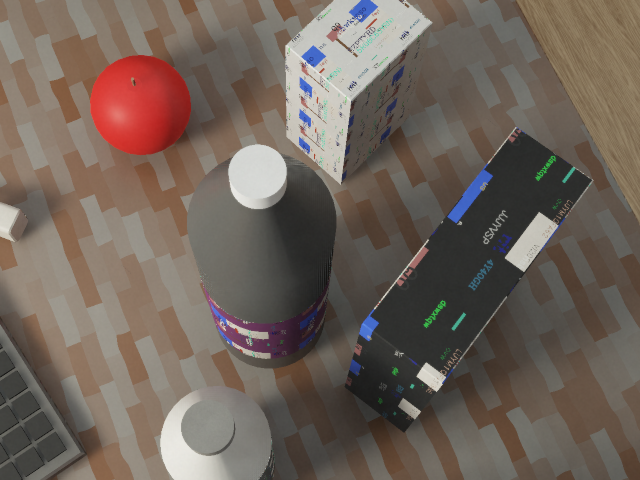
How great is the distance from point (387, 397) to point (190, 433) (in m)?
0.193

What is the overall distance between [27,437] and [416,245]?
339 mm

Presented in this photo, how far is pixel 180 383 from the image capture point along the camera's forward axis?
814mm

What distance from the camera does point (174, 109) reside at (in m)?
0.821

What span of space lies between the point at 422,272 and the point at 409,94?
0.828 ft

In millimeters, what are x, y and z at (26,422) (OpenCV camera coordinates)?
(-221, 138, 786)

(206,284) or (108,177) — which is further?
(108,177)

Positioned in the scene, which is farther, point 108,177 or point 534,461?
point 108,177

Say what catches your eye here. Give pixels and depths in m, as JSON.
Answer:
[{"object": "box", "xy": [353, 79], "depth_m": 0.719}]

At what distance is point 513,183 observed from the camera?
25.13 inches

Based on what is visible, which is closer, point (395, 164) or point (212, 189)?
point (212, 189)

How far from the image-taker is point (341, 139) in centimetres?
78.5

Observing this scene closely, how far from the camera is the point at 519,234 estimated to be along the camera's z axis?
0.628 metres

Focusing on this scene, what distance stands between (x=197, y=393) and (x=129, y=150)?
0.260 m

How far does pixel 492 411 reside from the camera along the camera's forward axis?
32.04 inches

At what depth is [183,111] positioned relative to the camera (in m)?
0.830

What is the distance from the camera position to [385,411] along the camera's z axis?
0.785 m

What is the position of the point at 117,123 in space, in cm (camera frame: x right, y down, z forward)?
(-15.8, -9.1, 81.3)
